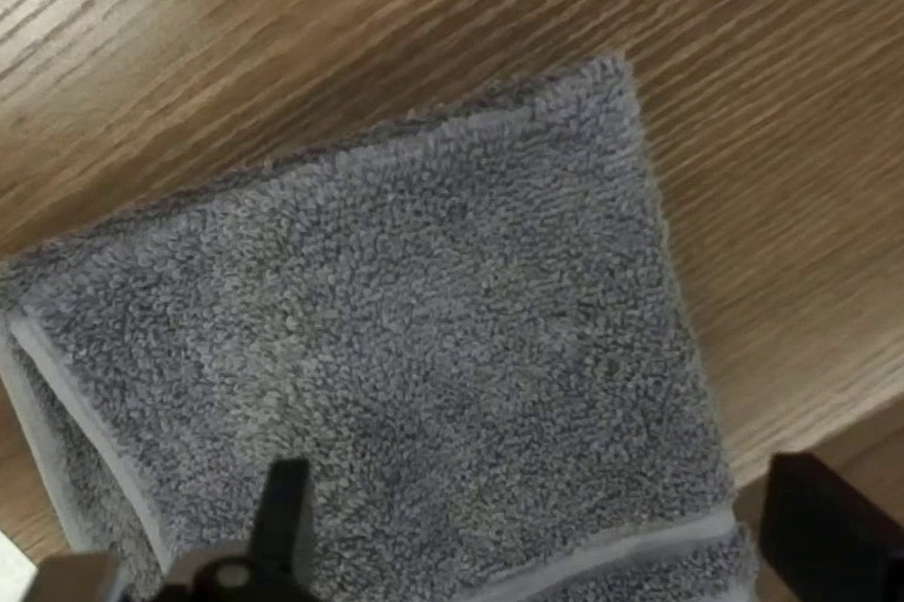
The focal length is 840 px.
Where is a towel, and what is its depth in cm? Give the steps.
Location: (388, 310)
Edges: (53, 501), (693, 336)
Apparent size = sqrt((693 - 53)^2 + (501 - 336)^2) = 661 px
Real size ≈ 19.5 cm
Distance = focal length * real size / apparent size = 840 * 19.5 / 661 = 24.8 cm
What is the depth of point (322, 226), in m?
0.22
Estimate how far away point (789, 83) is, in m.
0.23
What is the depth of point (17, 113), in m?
0.22
